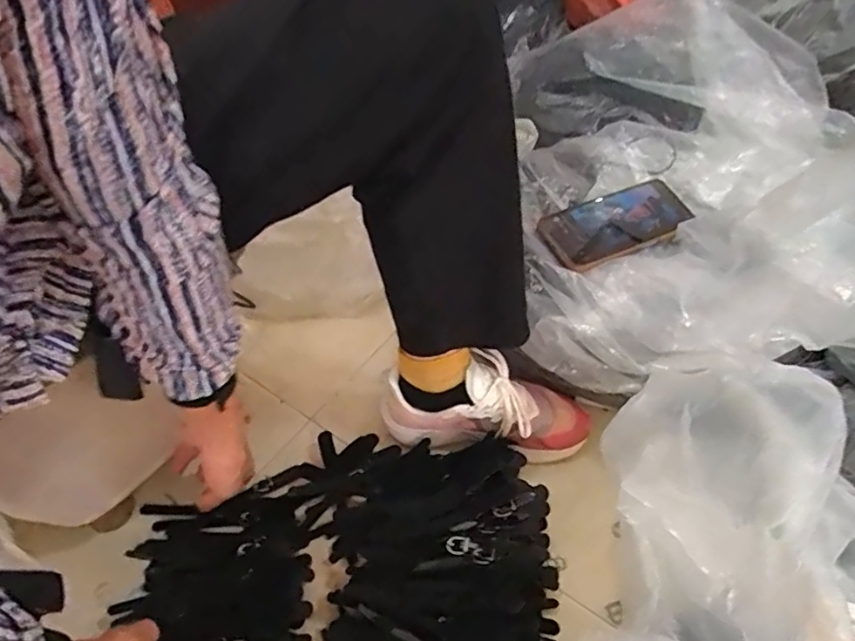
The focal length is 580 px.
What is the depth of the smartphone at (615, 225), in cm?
60.3
